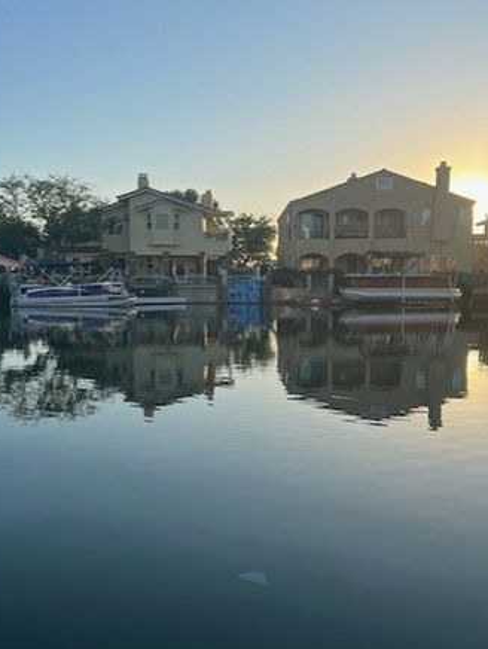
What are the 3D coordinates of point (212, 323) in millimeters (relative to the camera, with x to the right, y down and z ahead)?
(-1972, -30, 46051)

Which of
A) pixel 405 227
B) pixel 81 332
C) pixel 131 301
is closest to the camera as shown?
pixel 81 332

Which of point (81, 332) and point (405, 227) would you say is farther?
point (405, 227)

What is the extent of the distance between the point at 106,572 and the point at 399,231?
60.2 metres

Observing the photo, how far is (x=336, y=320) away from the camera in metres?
46.1

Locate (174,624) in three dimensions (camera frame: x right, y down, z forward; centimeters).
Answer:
(-62, 269, 652)

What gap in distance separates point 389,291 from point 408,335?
1961 cm

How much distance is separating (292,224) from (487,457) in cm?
5435

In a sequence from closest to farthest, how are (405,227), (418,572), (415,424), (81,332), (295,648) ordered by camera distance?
(295,648)
(418,572)
(415,424)
(81,332)
(405,227)

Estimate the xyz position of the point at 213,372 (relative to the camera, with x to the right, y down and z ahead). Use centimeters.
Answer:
(-96, 152, 2340)

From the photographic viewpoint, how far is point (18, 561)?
791cm

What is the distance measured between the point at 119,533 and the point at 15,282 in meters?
55.0

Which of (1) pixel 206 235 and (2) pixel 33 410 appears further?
(1) pixel 206 235

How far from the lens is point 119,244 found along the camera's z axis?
6637cm

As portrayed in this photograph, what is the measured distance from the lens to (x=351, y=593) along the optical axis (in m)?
7.17

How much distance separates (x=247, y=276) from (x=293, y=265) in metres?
4.48

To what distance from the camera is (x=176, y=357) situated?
89.1ft

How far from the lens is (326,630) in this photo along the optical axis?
6.44 m

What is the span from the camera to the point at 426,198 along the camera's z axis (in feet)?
212

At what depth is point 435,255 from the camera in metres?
65.0

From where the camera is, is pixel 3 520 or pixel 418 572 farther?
pixel 3 520

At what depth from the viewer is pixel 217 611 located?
267 inches

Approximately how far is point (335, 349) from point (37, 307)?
3017 centimetres
